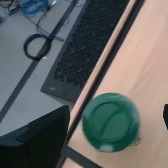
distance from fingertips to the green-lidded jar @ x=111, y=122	1 cm.
